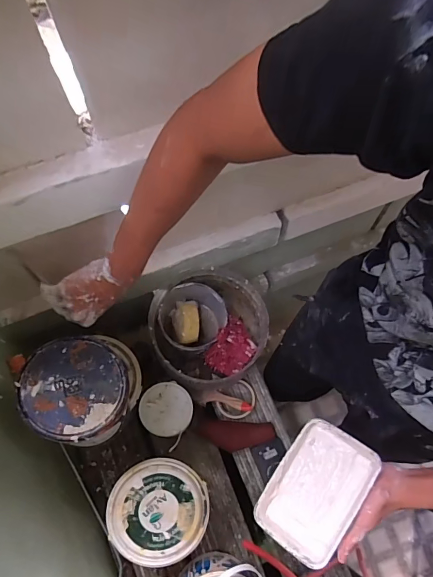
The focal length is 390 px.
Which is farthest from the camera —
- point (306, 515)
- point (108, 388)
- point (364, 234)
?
point (364, 234)

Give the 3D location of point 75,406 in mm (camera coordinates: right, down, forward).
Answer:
(-206, 179, 552)

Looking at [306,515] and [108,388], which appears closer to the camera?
[306,515]

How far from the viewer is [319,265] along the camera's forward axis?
3.718 ft

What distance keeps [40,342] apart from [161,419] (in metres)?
0.30

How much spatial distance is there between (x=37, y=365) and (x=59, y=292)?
0.371ft

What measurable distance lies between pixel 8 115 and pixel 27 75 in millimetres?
51

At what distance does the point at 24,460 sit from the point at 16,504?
94mm

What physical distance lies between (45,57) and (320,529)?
0.64 metres

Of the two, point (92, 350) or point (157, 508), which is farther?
point (157, 508)

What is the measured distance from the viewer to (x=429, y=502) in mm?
438

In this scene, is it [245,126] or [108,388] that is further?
[108,388]

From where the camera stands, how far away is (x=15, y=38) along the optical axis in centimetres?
39.8

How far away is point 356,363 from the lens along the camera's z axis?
0.52m

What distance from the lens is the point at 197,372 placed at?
96.7 cm

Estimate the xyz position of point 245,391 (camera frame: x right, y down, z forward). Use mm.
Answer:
(75, 269, 941)

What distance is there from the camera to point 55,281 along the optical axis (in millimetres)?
692

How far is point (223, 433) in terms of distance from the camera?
86.4cm

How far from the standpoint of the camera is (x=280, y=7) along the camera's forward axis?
1.559 ft

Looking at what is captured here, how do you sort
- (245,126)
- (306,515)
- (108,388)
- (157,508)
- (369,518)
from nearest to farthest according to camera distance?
(245,126) → (369,518) → (306,515) → (108,388) → (157,508)

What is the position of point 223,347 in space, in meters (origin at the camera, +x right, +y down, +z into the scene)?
(0.015, 0.138, 0.837)

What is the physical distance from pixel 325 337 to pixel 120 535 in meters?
0.51

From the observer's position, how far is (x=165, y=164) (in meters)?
0.43
